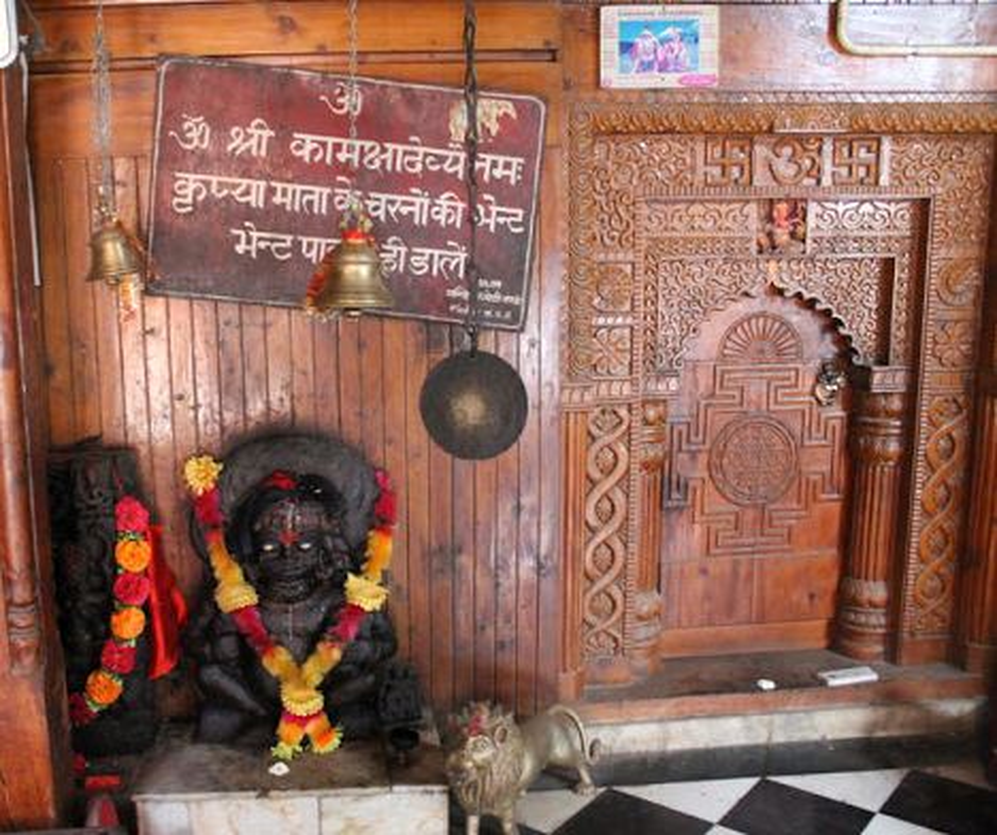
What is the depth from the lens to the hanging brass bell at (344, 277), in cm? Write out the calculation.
Opposite edges: (306, 298), (392, 298)
Physical size across the line of sight ≈ 27.7 cm
Size in pixels = 392 − 306 = 86 px
Focal length ≈ 990 px
Depth = focal length × physical size ÷ size in pixels = 990 × 27.7 ÷ 86 = 318.9 cm
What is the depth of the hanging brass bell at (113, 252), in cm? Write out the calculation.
Opposite edges: (115, 219), (115, 285)
Physical size across the line of sight ≈ 22.6 cm
Size in pixels = 285 − 219 = 66 px
Depth = focal length × physical size ÷ size in pixels = 990 × 22.6 ÷ 66 = 339.0 cm
